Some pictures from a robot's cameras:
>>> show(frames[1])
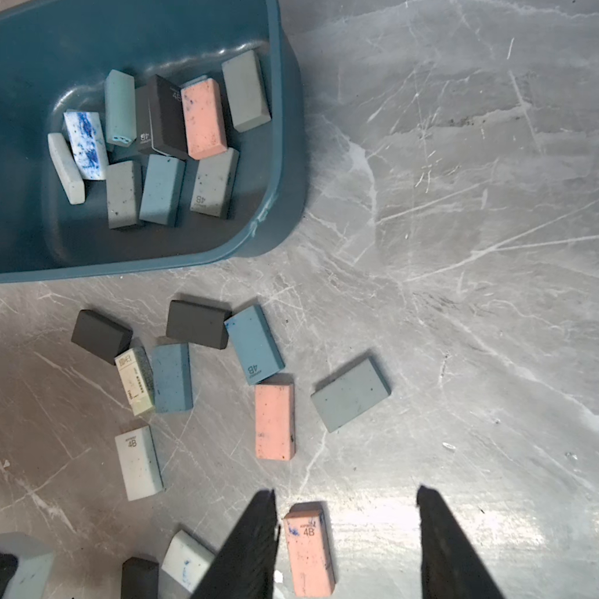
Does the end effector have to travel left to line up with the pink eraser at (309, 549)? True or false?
True.

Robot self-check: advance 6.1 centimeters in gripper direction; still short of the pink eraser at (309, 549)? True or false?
True.

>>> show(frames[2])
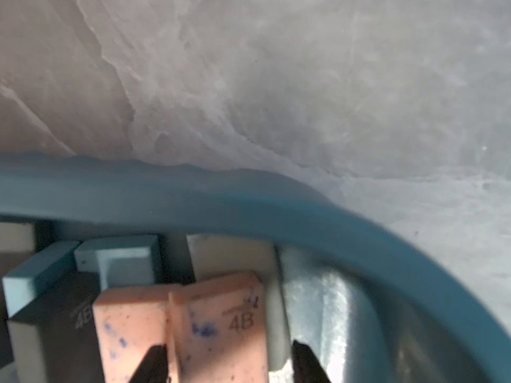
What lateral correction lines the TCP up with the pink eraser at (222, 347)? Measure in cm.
0.3 centimeters left.

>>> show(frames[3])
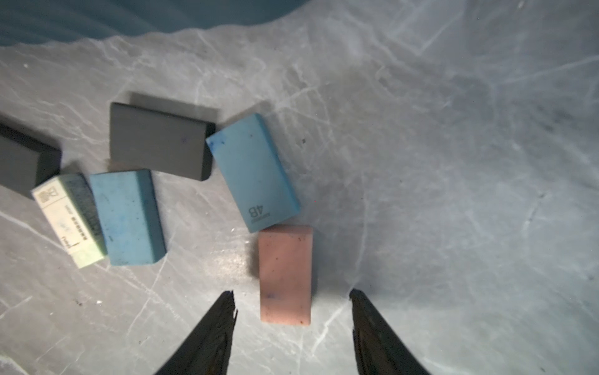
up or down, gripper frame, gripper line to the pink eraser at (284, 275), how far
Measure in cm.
0.8 centimeters up.

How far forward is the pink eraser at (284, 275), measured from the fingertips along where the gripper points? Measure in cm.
0.7 centimeters.

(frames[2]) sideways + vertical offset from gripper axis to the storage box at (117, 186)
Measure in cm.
1.5 centimeters left, 6.4 centimeters up.

